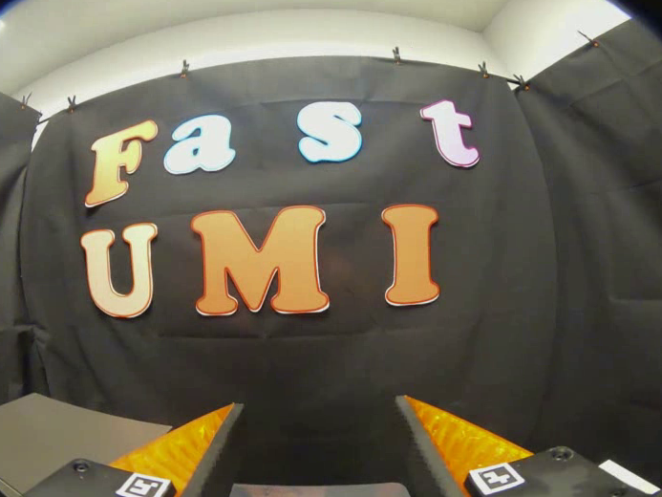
Compute the depth of the surface at column 135, row 132 in camera coordinates. Use centimeters.
Answer:
88.8cm
Compute the depth of the surface at column 465, row 363 in camera coordinates. Use centimeters.
Answer:
86.6cm
Compute the depth of the surface at column 88, row 254 in camera coordinates. Use centimeters.
Answer:
81.7cm
